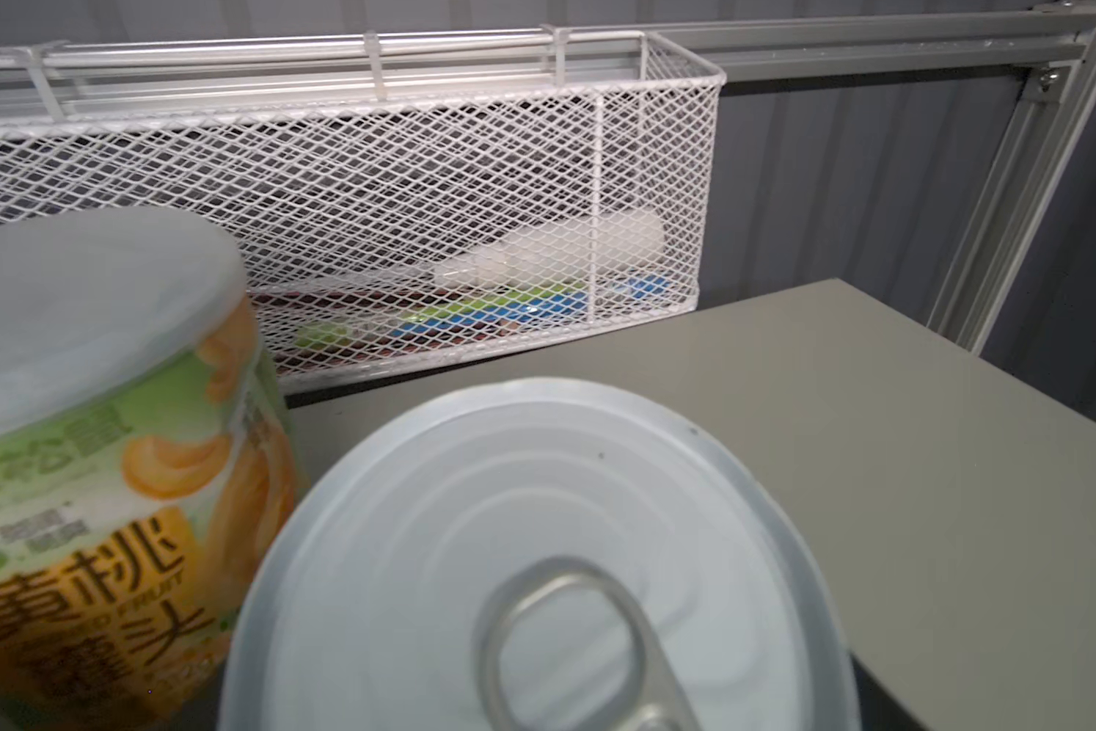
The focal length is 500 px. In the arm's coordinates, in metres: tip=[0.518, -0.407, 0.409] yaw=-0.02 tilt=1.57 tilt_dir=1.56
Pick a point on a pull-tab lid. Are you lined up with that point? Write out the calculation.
Pull-tab lid: pixel (521, 473)
Where the gripper would land, going straight down: (530, 581)
Offset right in the picture ≈ -0.001 m
Offset up in the picture ≈ 0.000 m
Picture right, in the arm's axes = (cos(yaw), sin(yaw)) = (cos(-0.02), sin(-0.02)) = (1.000, -0.020)
Picture up, in the arm's axes = (-sin(yaw), cos(yaw)) = (0.020, 1.000)
Move = offset right · picture right + offset up · picture up = -0.001 · (1.000, -0.020) + 0.000 · (0.020, 1.000) = (-0.001, 0.000) m
Target = tip + move = (0.518, -0.407) + (-0.001, 0.000) = (0.517, -0.407) m
Length of the move = √((-0.001)² + 0.000²) = 0.001 m
Lined up (within 0.02 m)? 0.001 < 0.02, so yes
